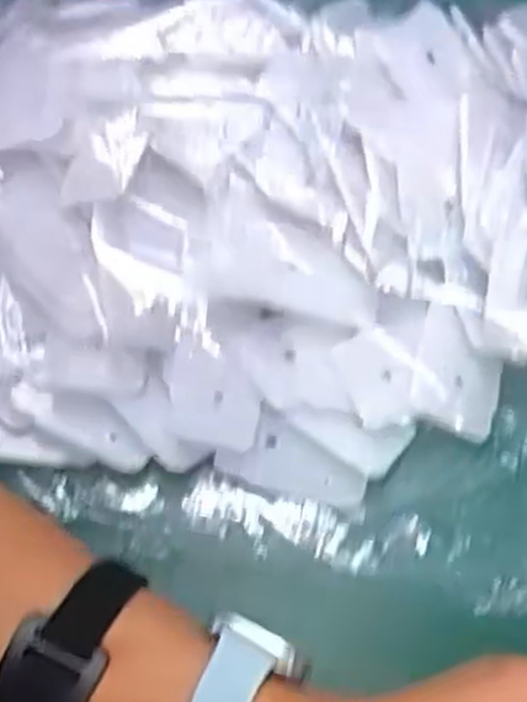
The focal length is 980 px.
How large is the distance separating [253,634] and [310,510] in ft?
0.31

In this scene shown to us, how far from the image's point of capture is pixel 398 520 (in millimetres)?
441

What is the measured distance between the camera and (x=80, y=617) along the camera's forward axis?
0.36 meters

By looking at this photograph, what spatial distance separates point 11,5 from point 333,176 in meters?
0.21

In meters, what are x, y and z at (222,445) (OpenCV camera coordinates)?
(-0.019, 0.042, 0.439)

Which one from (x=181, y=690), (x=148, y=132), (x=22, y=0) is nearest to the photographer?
(x=181, y=690)

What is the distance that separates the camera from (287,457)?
1.460 feet

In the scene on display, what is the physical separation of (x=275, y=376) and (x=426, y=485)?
8.4 centimetres

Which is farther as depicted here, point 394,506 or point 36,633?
point 394,506

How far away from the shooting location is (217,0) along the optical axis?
1.559ft

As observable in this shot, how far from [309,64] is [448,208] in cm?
9.1

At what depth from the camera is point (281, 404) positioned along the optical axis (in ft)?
1.45

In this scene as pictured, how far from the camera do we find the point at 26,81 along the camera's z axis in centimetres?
45.1

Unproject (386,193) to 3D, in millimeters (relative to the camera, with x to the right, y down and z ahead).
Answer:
(55, -71, 447)

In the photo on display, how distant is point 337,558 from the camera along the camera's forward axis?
1.431 ft

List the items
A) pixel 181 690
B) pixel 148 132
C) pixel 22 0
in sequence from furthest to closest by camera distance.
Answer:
pixel 22 0 → pixel 148 132 → pixel 181 690

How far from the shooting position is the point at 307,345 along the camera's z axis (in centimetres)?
45.2

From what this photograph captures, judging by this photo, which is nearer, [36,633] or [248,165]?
[36,633]

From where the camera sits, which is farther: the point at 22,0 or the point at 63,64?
the point at 22,0

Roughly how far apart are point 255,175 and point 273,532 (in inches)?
6.25

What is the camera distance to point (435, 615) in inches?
16.67

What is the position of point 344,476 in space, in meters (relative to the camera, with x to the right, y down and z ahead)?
(0.036, 0.057, 0.444)

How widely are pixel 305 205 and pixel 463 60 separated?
112 mm
